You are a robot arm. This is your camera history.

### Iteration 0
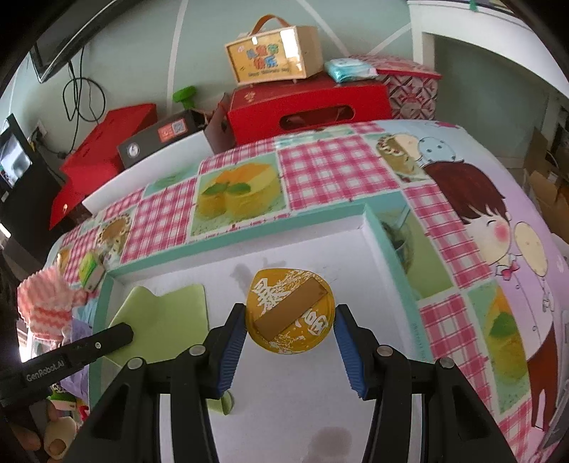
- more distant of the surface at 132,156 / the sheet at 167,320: the surface at 132,156
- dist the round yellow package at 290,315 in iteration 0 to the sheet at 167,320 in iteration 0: 13 cm
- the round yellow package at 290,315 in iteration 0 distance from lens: 11 cm

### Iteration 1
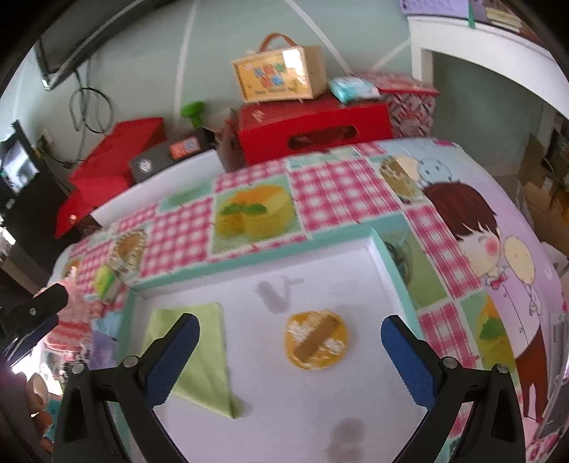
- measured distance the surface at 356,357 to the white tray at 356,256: 10 cm
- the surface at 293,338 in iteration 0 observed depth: 10 cm
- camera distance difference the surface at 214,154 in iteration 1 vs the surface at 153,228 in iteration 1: 5 cm
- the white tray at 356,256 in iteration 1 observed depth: 21 cm
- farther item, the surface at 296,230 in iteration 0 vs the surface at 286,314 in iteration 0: the surface at 296,230 in iteration 0
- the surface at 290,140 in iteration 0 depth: 29 cm
